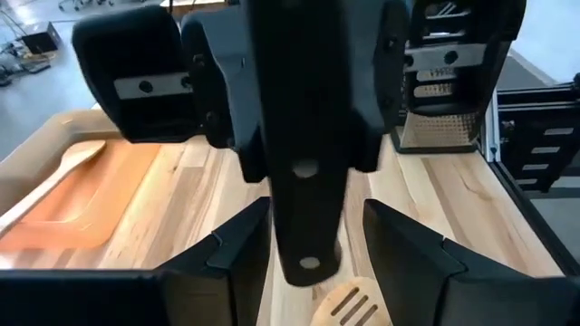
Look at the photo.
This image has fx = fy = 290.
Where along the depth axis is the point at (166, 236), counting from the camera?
I'd say 39.2 centimeters.
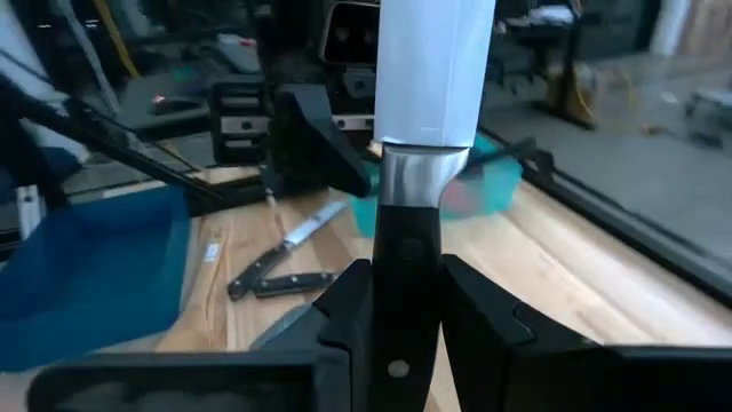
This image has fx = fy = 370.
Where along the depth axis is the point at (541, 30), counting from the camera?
I'd say 253.5 centimeters.
